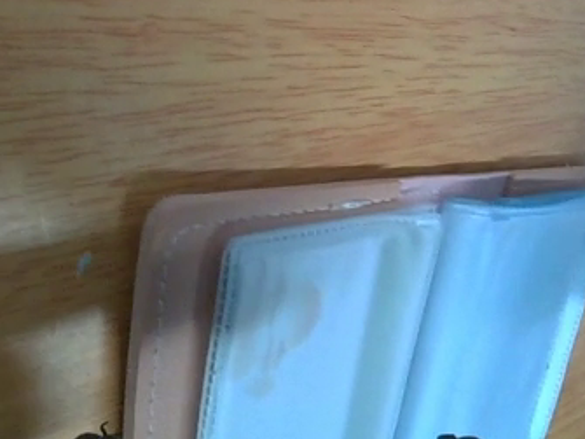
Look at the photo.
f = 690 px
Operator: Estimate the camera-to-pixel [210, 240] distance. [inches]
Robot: 4.1
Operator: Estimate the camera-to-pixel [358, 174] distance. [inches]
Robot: 5.2
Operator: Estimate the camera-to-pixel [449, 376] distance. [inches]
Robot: 6.5
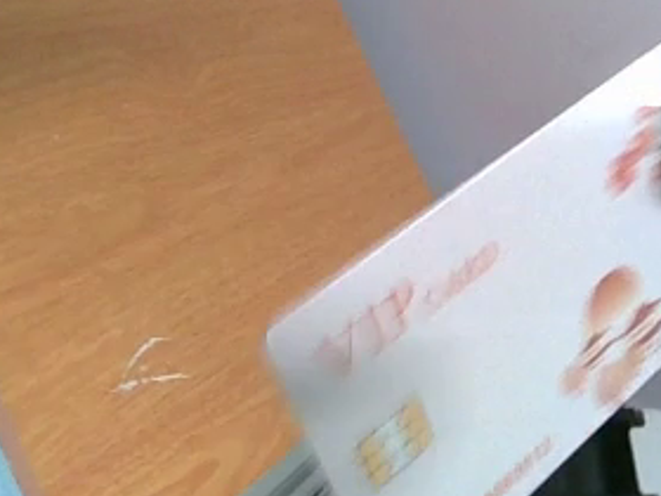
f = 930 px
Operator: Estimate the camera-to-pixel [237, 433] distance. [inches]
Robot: 18.4
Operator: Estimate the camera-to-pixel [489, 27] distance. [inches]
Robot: 28.5
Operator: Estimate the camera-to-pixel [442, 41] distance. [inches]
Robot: 29.3
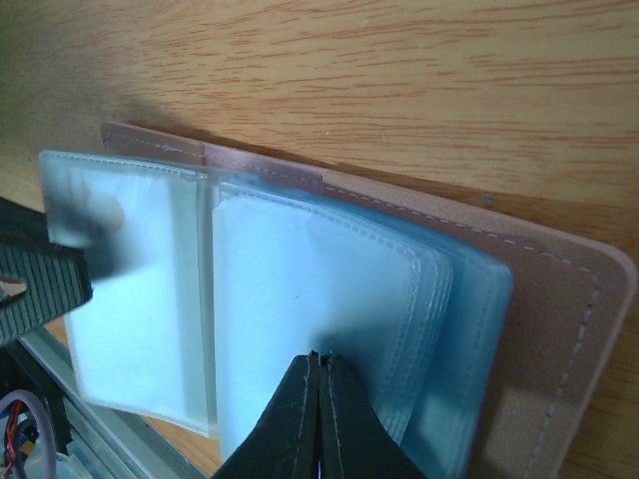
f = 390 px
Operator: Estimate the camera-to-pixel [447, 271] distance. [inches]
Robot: 2.7
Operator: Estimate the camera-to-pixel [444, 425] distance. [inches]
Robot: 3.0
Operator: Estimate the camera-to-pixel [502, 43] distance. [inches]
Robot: 2.4
